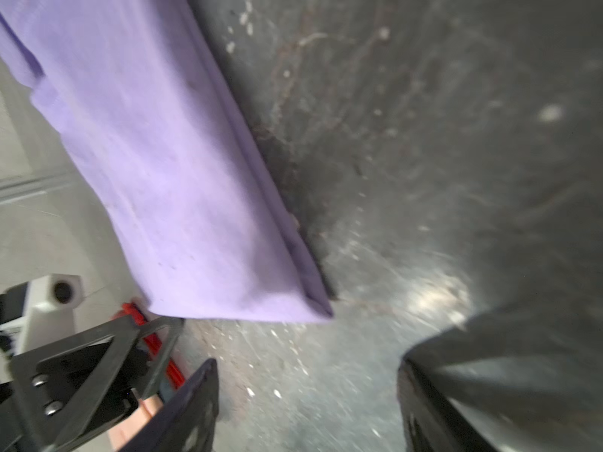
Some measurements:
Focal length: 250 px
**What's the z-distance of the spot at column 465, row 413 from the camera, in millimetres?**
Approximately 83 mm.

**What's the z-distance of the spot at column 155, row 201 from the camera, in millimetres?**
Approximately 130 mm.

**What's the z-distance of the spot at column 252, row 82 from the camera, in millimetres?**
Approximately 85 mm.

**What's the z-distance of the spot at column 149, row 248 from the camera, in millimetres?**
Approximately 170 mm.

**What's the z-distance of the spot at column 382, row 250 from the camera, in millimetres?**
Approximately 78 mm.

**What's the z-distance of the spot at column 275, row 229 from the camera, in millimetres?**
Approximately 102 mm.

